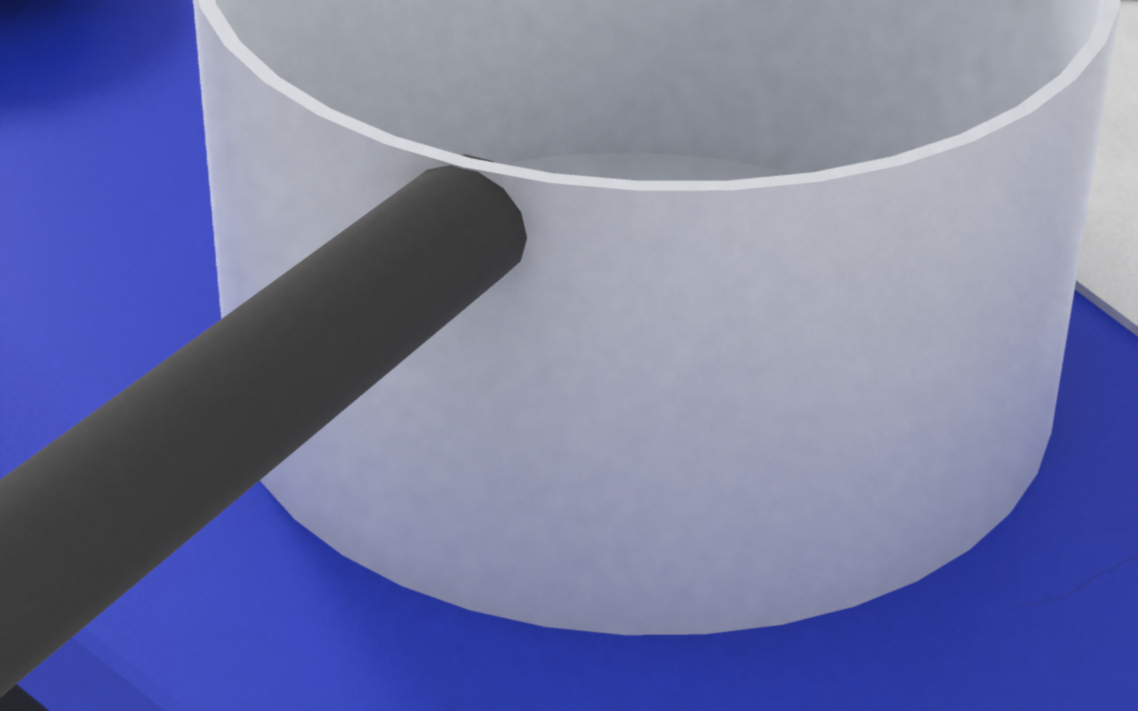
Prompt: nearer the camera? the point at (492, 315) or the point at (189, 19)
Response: the point at (492, 315)

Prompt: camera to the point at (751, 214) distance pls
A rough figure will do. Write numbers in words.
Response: five hundred fourteen millimetres

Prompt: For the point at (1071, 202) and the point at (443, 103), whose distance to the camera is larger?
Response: the point at (443, 103)

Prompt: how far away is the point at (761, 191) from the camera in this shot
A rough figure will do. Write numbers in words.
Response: five hundred twelve millimetres

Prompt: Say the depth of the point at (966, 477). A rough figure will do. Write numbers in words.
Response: five hundred seventy-five millimetres

